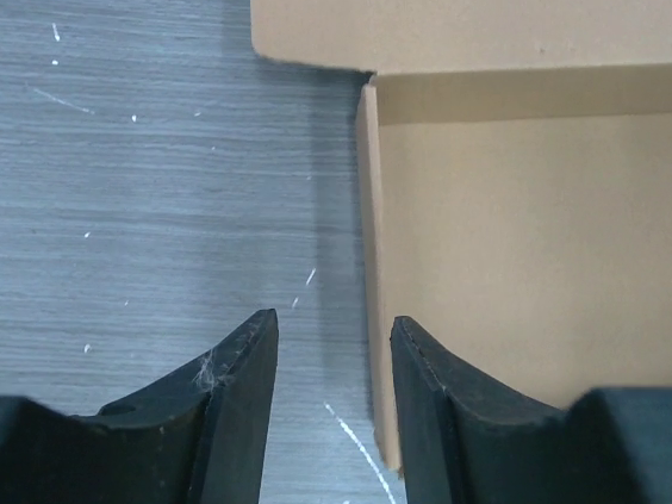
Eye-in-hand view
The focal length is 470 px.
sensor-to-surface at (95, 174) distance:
27 centimetres
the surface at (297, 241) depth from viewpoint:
27 centimetres
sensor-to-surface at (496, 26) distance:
23 centimetres
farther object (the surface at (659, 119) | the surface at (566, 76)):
the surface at (659, 119)
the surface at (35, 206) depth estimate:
27 centimetres
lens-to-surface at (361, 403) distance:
27 centimetres
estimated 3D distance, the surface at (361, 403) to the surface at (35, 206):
22 centimetres
